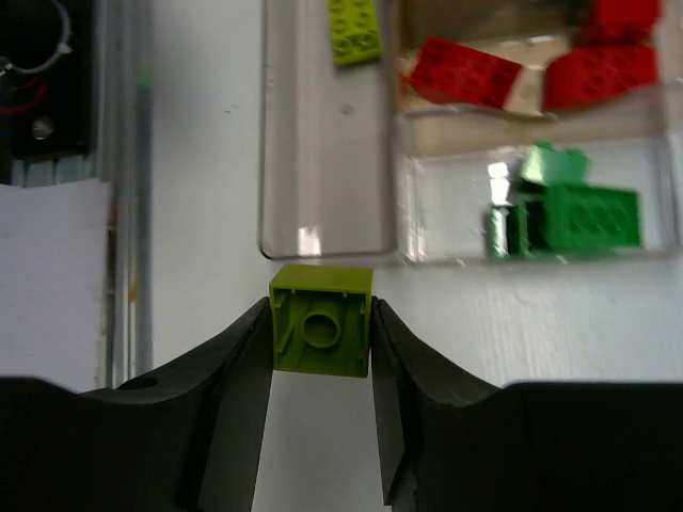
[request] Using the usual image convention with the origin at the top-left corner, which has a greater row index: the green lego @ 321,304 or the red lego @ 589,75?
[reply] The green lego
[request] With two side-by-side cameras at this spot, which would have the smaller pixel offset between views: the red lego @ 589,75 or the green lego @ 321,304?
[reply] The red lego
[request] Suppose a cable pulls the green lego @ 321,304 and the red lego @ 589,75 toward the lens at the same speed. Does the red lego @ 589,75 arrive first?
[reply] No
[request] A list of the two items meant to run from right to left was accidentally written left to right. Which item heads that mistaken list, the green lego @ 321,304 or the red lego @ 589,75?
[reply] The green lego
[request] Would the red lego @ 589,75 have to move leftward in the image to sit directly above or below the green lego @ 321,304?
[reply] Yes
